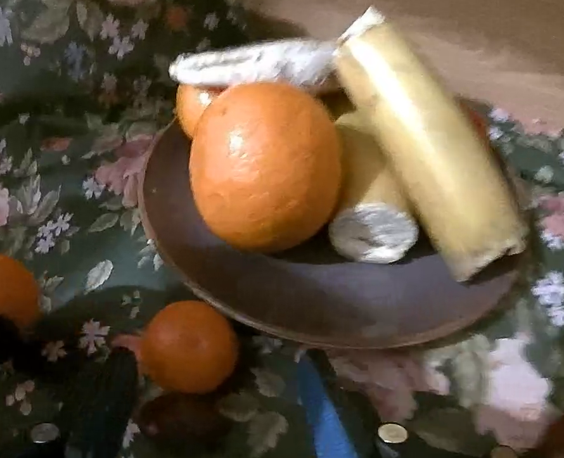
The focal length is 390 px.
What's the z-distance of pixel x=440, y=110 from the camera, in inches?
about 5.3in
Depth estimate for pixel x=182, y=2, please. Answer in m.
about 0.234m
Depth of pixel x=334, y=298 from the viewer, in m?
about 0.150m
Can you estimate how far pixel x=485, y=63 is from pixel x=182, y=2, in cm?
about 22.1cm
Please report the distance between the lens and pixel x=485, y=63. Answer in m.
about 0.247m
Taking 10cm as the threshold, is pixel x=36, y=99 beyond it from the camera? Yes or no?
yes
